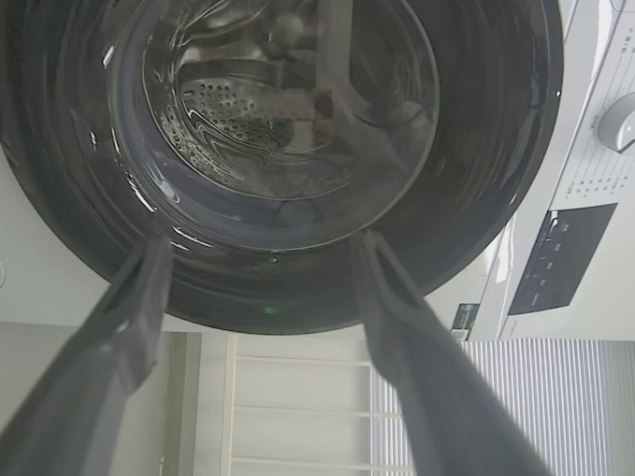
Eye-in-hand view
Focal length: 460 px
- more remote of pixel x=331, y=91 and pixel x=213, y=407: pixel x=213, y=407
- estimated 3D distance, pixel x=331, y=91 to pixel x=268, y=429: 192 cm
- depth of pixel x=442, y=188: 46 cm
- camera proximity pixel x=328, y=293 vs pixel x=87, y=201: pixel x=87, y=201
